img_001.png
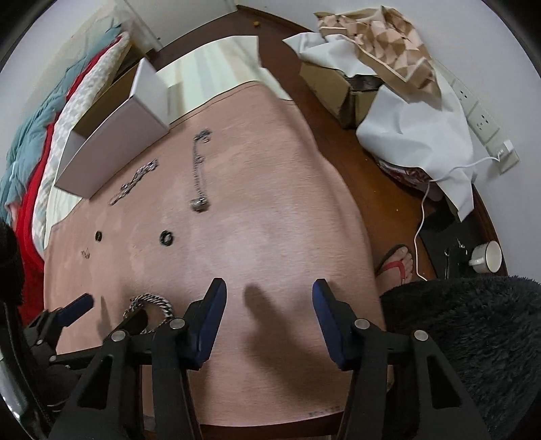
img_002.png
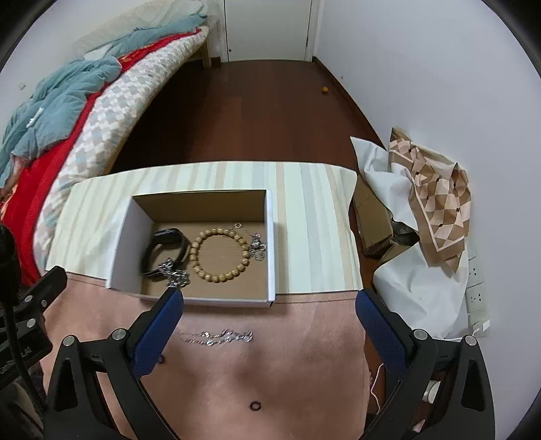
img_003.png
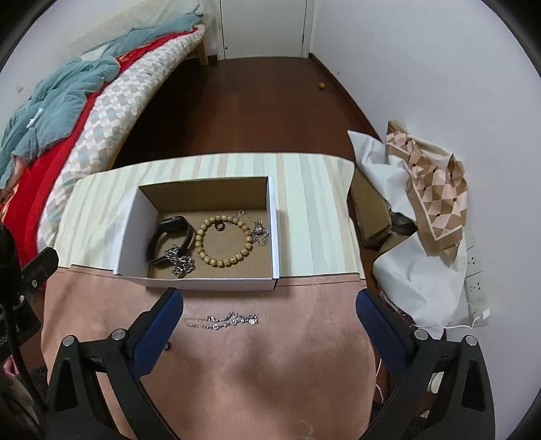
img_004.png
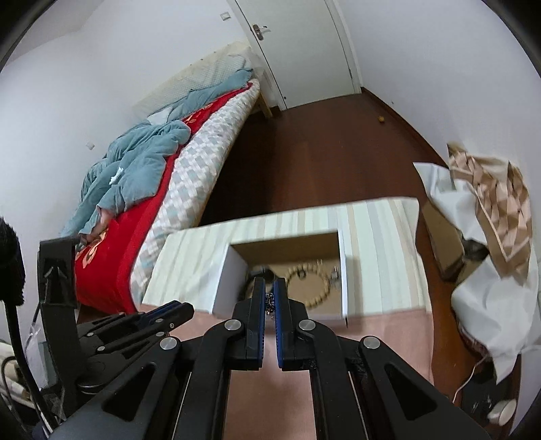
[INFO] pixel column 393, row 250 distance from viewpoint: 29 cm
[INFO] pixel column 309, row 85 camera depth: 177 cm
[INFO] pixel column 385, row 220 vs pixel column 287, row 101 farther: pixel column 287, row 101
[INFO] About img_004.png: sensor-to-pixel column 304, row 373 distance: 23 cm
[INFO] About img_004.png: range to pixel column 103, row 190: 82 cm
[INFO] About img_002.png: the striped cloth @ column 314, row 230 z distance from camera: 28 cm
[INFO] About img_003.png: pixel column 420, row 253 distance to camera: 53 cm
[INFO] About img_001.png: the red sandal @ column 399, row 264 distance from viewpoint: 47 cm
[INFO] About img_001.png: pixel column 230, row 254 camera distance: 15 cm
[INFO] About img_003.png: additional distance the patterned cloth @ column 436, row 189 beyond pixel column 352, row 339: 27 cm
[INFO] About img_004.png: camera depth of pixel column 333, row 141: 130 cm
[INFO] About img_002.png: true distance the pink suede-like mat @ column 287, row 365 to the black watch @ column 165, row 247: 22 cm
